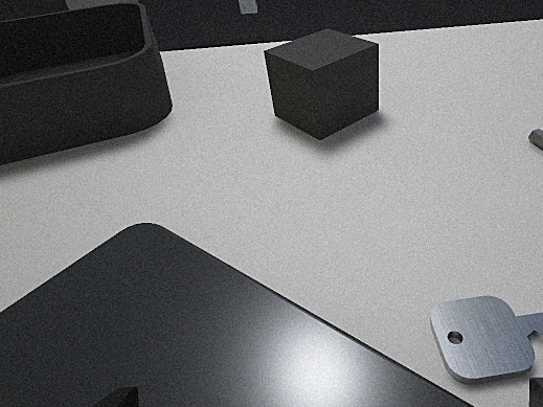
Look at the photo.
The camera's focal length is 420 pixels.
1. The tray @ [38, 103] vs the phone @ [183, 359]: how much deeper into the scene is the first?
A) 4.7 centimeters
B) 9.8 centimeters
B
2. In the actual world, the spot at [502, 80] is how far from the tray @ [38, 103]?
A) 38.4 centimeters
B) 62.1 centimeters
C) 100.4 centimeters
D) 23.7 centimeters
D
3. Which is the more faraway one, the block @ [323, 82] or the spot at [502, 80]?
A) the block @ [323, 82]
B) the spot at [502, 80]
B
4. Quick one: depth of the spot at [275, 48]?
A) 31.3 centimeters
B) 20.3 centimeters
B
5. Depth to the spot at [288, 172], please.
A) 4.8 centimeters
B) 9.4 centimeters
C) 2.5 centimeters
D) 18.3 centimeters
D
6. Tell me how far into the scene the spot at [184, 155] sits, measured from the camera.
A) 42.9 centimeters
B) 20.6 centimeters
B
